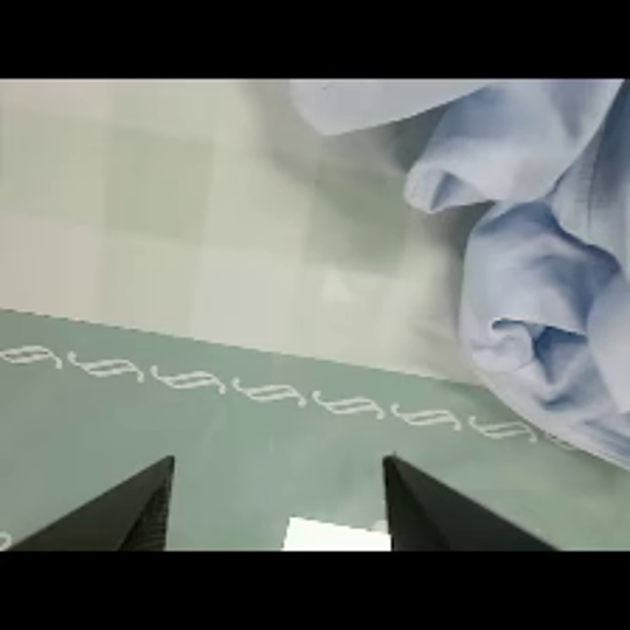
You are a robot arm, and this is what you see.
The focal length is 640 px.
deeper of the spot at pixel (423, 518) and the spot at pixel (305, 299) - the spot at pixel (305, 299)
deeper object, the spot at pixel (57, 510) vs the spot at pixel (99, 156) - the spot at pixel (57, 510)
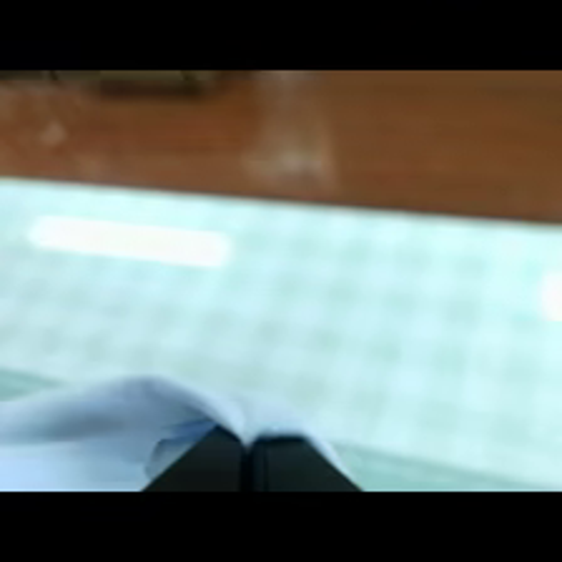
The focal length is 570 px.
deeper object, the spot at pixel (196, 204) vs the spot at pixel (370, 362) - the spot at pixel (196, 204)
